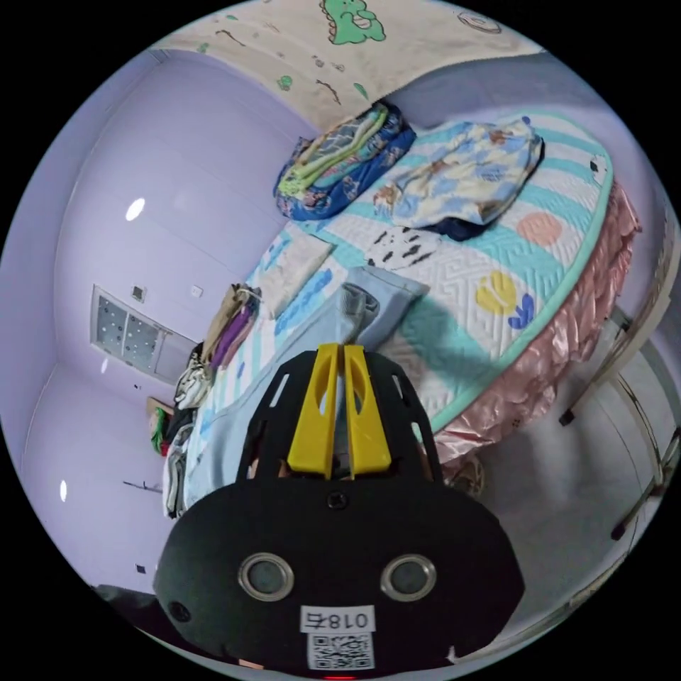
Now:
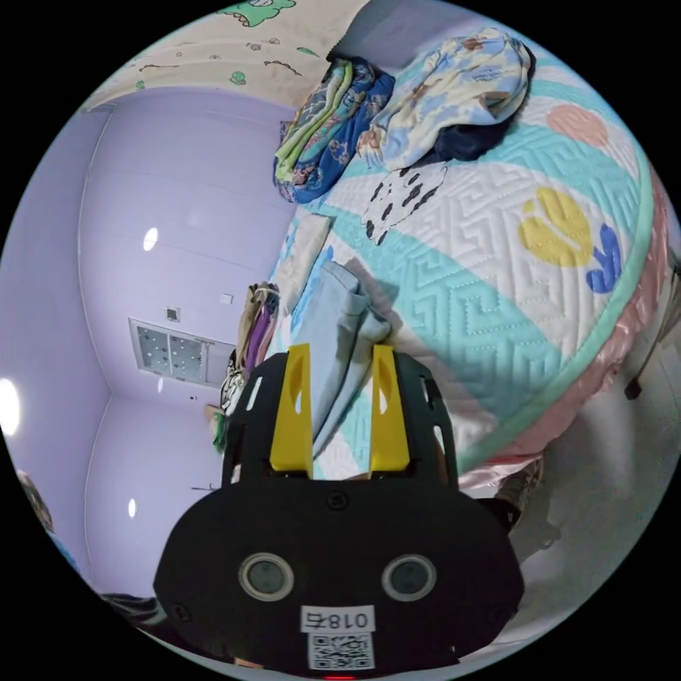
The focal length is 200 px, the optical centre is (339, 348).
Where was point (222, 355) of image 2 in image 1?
[177, 347]
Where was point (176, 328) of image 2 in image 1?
[138, 308]
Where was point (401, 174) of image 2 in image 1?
[404, 231]
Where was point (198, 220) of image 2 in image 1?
[192, 206]
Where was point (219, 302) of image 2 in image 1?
[188, 293]
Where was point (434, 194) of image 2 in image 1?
[428, 257]
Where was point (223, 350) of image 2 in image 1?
[180, 342]
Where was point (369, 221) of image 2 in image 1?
[371, 259]
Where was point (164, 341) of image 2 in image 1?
[122, 319]
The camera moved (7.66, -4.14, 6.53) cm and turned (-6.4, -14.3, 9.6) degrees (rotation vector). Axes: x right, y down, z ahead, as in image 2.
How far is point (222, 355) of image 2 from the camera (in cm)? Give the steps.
Match in image 1: (177, 347)
Lens distortion: too large to triangulate
Depth by eye ≈ 206.4 cm
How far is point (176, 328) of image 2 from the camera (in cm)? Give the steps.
Match in image 1: (138, 308)
Lens distortion: too large to triangulate
Depth by eye ≈ 168.8 cm
